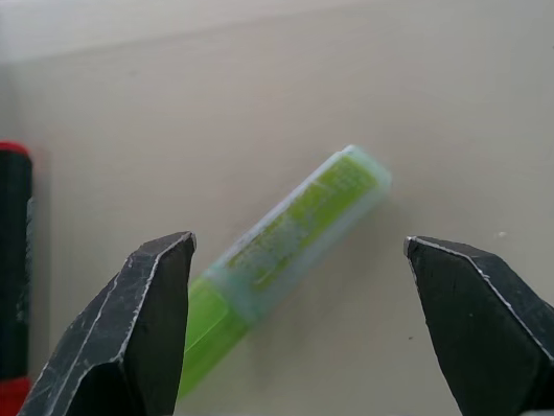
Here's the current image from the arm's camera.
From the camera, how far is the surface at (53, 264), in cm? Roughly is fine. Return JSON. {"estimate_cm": 14}
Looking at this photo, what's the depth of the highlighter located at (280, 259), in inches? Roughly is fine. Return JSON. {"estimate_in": 5}
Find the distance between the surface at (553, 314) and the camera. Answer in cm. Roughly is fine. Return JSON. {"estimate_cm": 7}
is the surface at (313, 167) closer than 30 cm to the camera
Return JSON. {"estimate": true}
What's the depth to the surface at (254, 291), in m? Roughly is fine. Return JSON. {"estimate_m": 0.13}
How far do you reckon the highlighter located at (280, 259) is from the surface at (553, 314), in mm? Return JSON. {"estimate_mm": 82}
